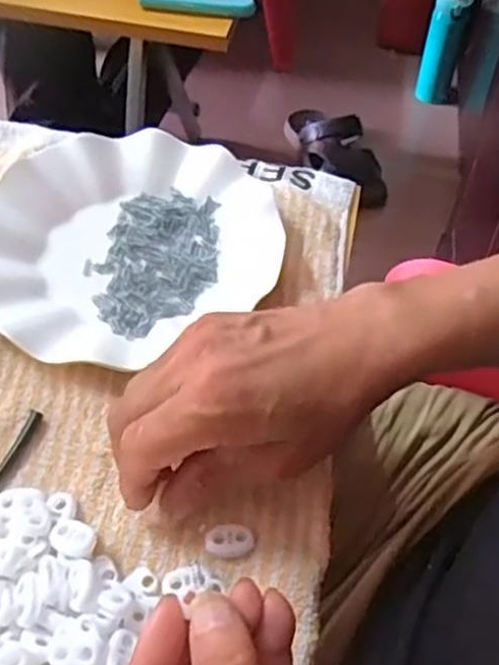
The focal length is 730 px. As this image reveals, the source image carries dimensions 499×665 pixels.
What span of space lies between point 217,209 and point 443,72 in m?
1.079

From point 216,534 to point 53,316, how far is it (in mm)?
156

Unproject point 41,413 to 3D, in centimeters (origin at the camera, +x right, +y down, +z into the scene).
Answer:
(-10.8, 4.2, 38.7)

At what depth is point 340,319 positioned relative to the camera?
33.4 centimetres

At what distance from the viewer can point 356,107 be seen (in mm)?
1364

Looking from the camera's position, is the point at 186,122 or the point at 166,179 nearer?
the point at 166,179

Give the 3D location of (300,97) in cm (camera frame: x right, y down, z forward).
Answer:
(9.7, -44.6, 135.6)

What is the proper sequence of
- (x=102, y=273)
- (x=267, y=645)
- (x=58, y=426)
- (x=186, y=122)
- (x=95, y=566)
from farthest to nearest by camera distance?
1. (x=186, y=122)
2. (x=102, y=273)
3. (x=58, y=426)
4. (x=95, y=566)
5. (x=267, y=645)

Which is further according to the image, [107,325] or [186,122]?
[186,122]

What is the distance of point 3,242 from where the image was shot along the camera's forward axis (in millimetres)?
441

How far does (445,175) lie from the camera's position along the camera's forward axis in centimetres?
131.0

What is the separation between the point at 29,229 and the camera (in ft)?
1.493

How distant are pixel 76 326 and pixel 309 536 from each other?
0.562 feet

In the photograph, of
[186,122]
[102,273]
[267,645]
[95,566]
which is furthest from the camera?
[186,122]

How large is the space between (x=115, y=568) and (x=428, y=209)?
1094mm

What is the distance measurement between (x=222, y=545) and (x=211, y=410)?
0.083 metres

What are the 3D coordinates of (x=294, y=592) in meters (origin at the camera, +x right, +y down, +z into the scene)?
(0.021, 0.117, 0.331)

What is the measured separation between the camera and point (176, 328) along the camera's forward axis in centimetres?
41.1

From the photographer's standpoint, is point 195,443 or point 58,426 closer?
point 195,443

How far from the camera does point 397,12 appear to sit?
4.636 ft

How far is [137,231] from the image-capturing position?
1.501 ft

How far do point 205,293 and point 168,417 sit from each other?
14.2cm

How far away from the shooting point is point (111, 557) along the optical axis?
0.342m
